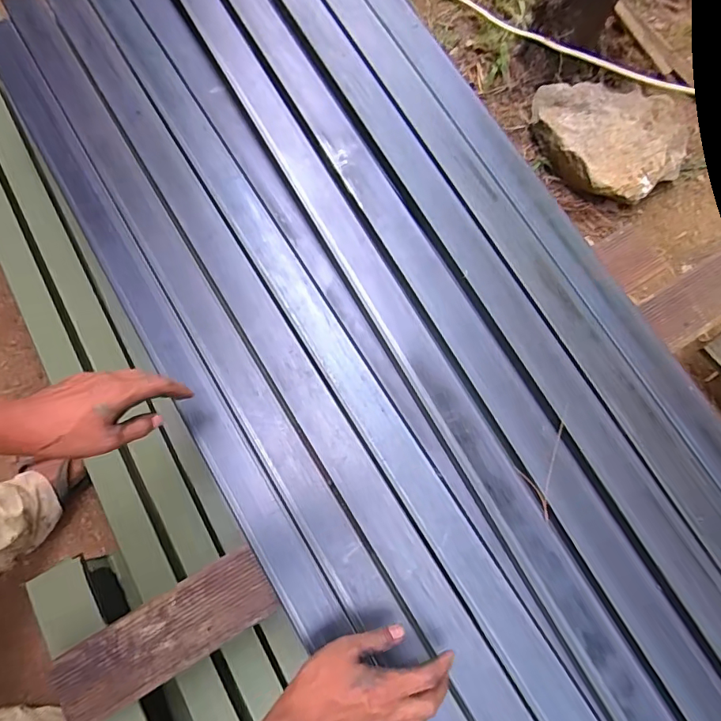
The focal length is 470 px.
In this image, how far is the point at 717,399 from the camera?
0.936 metres

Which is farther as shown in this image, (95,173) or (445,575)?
(95,173)

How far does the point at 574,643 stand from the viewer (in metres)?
0.523

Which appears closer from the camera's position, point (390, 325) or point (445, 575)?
point (445, 575)

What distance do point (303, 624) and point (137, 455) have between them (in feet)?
1.041

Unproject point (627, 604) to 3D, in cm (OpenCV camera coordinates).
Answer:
(30.6, 27.9, 54.3)

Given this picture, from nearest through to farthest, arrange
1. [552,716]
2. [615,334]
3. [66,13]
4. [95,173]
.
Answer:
[552,716] < [615,334] < [95,173] < [66,13]

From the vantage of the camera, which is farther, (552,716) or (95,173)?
(95,173)

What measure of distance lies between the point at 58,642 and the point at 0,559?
19.8 centimetres

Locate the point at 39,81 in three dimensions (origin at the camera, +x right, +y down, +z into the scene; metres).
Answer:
(-0.518, -0.449, 0.764)

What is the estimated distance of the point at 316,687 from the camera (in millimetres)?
441

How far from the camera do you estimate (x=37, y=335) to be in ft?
3.374

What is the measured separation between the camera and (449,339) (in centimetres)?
62.1

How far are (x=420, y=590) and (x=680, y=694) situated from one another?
0.313 metres

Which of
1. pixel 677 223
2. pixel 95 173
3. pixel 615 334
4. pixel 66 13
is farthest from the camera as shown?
pixel 677 223

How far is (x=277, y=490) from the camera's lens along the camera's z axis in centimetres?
59.6

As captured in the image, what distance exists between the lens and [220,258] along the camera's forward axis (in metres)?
0.681

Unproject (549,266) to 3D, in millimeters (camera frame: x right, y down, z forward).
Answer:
(269, -134, 673)

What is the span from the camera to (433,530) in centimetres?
58.1

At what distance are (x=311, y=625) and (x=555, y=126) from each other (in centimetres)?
103.3

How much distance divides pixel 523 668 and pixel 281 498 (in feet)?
1.105

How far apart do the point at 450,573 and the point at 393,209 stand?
47.7 centimetres

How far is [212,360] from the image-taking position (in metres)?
0.652
